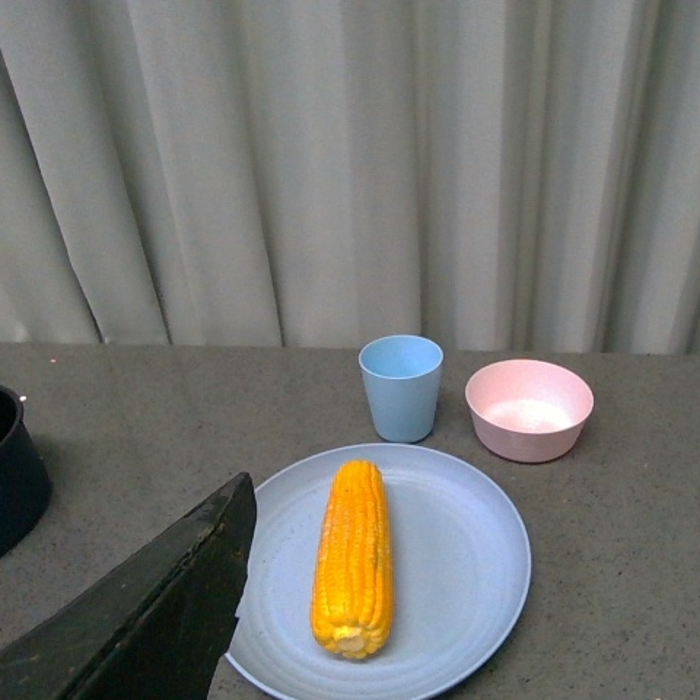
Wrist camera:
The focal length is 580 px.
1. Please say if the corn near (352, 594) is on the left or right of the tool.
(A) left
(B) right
A
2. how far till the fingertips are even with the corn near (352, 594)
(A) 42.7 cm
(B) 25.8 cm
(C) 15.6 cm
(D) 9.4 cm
C
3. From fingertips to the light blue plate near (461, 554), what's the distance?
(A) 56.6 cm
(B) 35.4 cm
B
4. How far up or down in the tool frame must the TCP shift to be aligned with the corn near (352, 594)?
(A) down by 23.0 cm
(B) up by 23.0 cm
A
